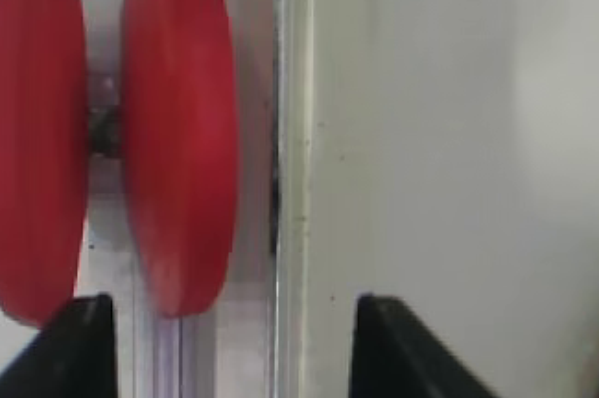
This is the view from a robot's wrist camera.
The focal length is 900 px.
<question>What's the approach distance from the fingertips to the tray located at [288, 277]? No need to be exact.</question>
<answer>about 4 in</answer>
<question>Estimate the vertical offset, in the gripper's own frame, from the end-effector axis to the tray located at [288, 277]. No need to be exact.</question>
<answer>2 in down</answer>
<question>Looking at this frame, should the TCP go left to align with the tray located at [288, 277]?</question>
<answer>no</answer>
